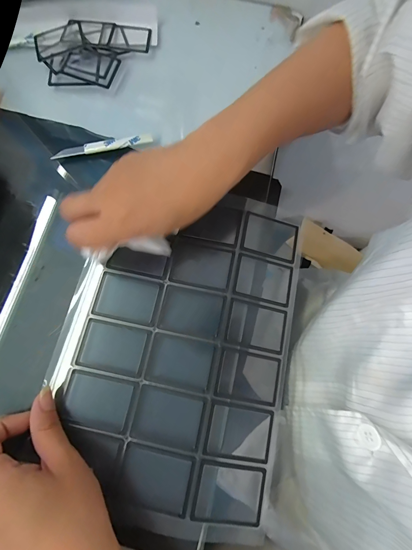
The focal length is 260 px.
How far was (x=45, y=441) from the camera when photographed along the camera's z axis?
201 mm

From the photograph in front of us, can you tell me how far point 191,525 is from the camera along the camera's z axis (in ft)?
0.685

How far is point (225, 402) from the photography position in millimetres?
233

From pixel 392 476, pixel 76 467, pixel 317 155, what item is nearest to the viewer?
pixel 392 476

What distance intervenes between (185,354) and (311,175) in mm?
596

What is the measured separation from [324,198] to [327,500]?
0.672m

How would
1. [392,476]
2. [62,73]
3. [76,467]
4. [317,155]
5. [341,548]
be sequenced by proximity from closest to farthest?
[392,476] < [76,467] < [341,548] < [62,73] < [317,155]

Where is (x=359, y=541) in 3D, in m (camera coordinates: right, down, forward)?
(0.116, 0.202, 0.199)

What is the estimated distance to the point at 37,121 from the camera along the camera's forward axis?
0.310 m

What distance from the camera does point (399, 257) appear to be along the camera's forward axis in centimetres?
17.5

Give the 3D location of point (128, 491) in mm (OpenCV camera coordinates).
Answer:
(-64, 178, 216)

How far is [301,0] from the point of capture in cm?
37.2

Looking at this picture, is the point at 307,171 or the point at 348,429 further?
the point at 307,171

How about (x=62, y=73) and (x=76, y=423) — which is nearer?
(x=76, y=423)

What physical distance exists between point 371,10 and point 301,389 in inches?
13.44

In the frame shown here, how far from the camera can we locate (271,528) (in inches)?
15.57

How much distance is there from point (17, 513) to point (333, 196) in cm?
79.8

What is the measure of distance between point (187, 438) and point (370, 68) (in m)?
0.333

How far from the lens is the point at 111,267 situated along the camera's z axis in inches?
10.26

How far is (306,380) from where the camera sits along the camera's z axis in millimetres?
277

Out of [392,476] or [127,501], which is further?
[127,501]

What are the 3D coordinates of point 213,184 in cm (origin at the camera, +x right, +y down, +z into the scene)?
(0.6, -7.5, 22.0)

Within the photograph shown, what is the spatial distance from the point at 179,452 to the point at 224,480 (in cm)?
24.5
